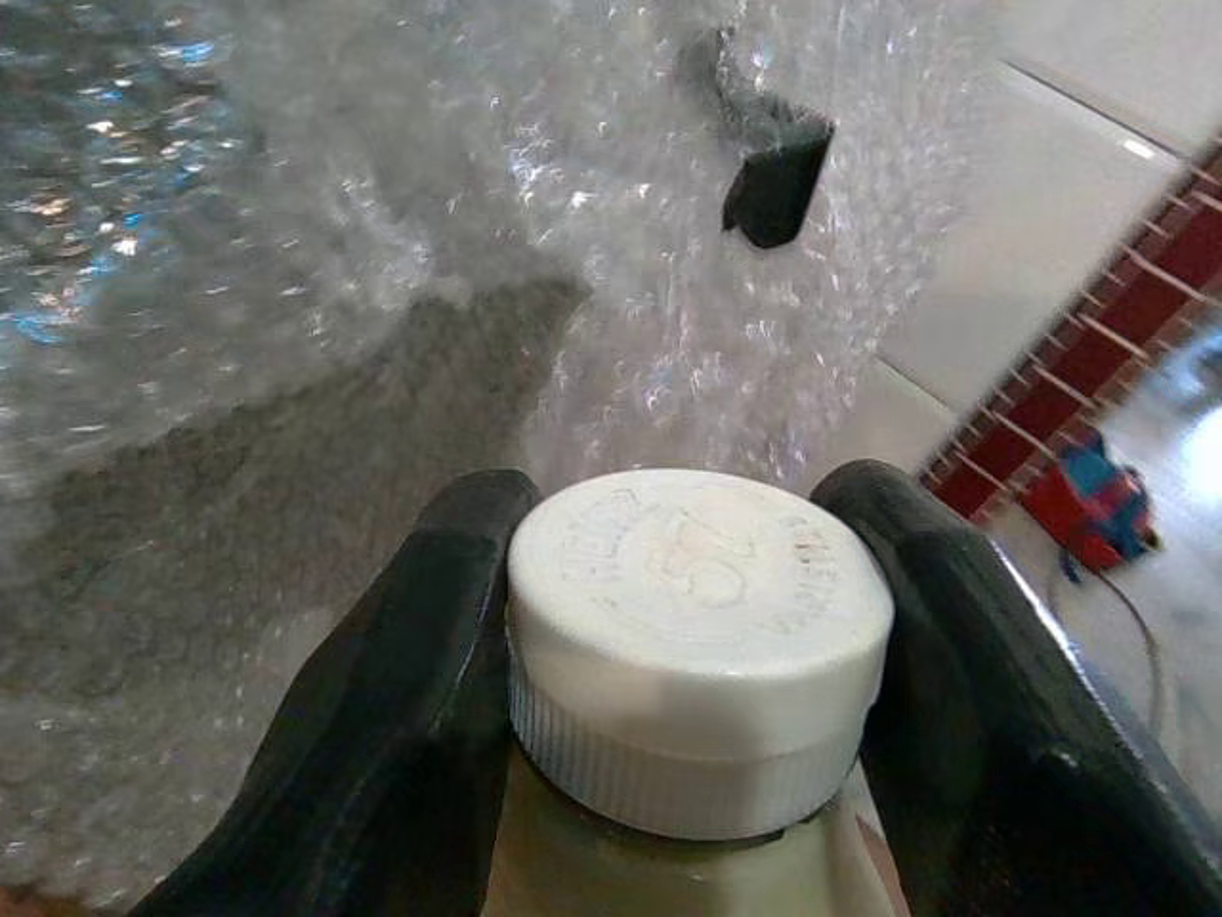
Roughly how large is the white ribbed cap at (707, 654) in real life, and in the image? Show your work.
Real size: about 3.2 cm
Edges: (514, 654), (883, 654)
Apparent size = 883 - 514 = 369 px
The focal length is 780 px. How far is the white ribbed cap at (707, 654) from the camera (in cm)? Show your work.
Depth = focal length * real size / apparent size = 780 * 3.2 / 369 = 6.8 cm
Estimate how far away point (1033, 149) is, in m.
0.508
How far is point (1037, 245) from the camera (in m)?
0.532
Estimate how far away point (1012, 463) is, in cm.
60.6
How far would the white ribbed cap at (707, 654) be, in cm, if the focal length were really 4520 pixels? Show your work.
Depth = focal length * real size / apparent size = 4520 * 3.2 / 369 = 39.2 cm
